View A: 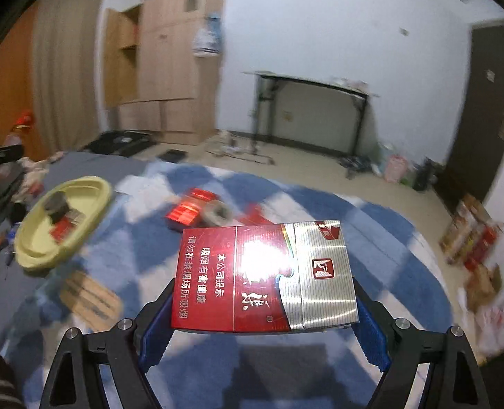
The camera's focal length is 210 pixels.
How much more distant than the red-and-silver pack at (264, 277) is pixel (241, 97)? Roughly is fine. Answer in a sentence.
Taking the red-and-silver pack at (264, 277) as the reference, pixel (241, 97) is farther away by 1963 mm.
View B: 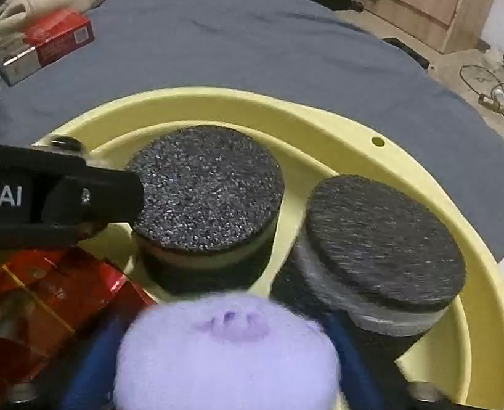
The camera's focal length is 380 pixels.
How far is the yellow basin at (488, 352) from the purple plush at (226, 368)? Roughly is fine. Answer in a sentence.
The distance from the yellow basin at (488, 352) to the purple plush at (226, 368) is 118 mm.
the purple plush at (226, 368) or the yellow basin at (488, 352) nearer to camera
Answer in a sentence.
Comparing the purple plush at (226, 368) and the yellow basin at (488, 352), the smaller distance from the camera belongs to the purple plush.
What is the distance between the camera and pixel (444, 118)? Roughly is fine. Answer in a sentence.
Pixel (444, 118) has a depth from the camera of 283 mm.
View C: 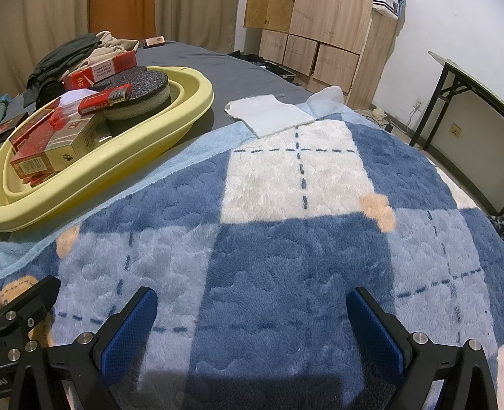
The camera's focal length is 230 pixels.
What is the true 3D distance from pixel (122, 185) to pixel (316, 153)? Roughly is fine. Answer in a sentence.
In the real scene, pixel (122, 185) and pixel (316, 153) are separated by 159 mm, point to point.
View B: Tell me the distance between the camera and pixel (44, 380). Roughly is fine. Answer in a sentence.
The camera sees pixel (44, 380) at a depth of 72 mm.
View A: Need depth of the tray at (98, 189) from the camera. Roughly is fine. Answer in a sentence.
The tray at (98, 189) has a depth from the camera of 450 mm.
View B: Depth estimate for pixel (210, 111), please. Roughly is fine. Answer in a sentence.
Pixel (210, 111) is at a depth of 218 mm.
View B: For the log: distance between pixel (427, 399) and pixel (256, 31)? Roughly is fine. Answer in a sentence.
The direct distance between pixel (427, 399) and pixel (256, 31) works out to 331 mm.
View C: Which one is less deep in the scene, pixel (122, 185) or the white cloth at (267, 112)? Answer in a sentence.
For pixel (122, 185) versus the white cloth at (267, 112), closer to the camera is pixel (122, 185).
